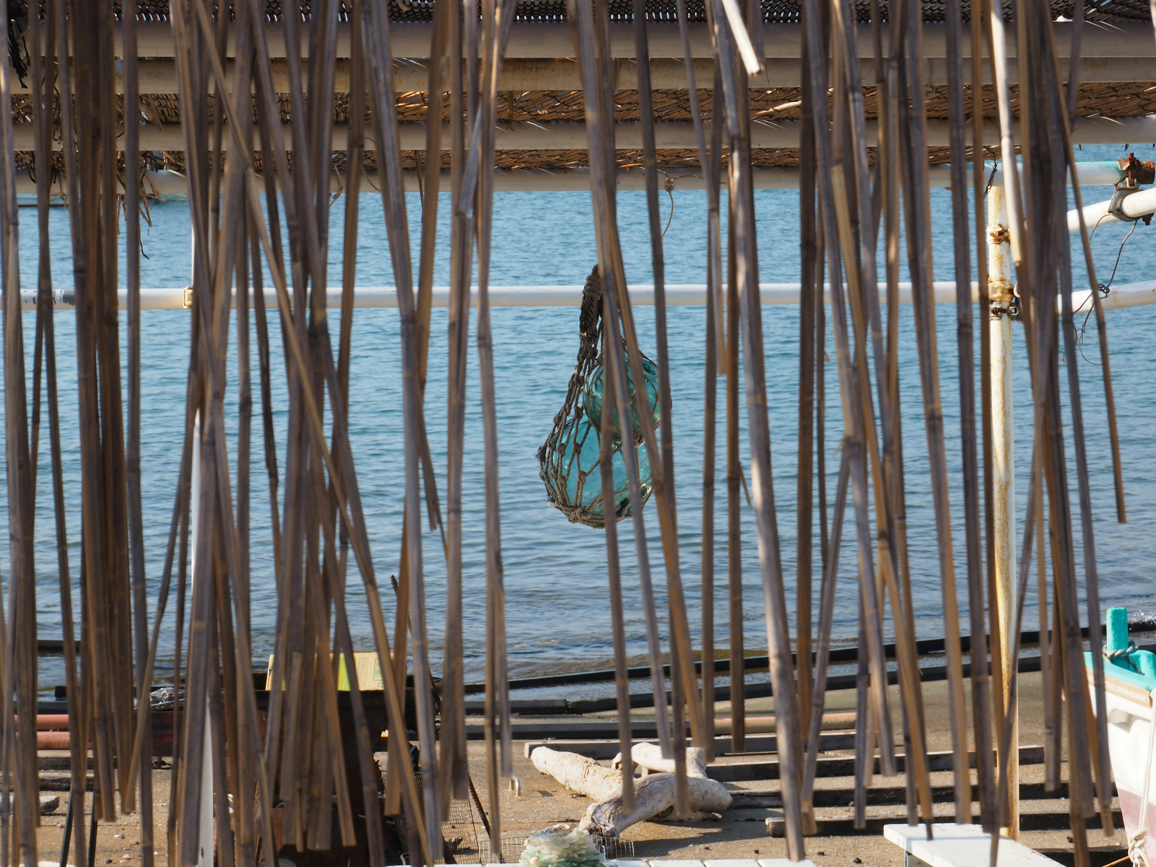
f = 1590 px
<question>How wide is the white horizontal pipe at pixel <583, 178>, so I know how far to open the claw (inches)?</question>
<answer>approx. 1.7 in</answer>
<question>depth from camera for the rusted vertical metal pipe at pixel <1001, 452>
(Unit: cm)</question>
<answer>approx. 419.5 cm</answer>
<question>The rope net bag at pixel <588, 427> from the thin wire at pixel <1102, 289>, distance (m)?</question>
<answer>approx. 1.266 m</answer>
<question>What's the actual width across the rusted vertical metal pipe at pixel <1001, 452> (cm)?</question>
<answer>approx. 4.9 cm</answer>
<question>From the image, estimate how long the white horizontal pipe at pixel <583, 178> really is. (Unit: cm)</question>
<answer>approx. 294.7 cm</answer>
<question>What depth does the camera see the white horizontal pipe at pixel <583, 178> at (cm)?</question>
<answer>approx. 430.5 cm</answer>
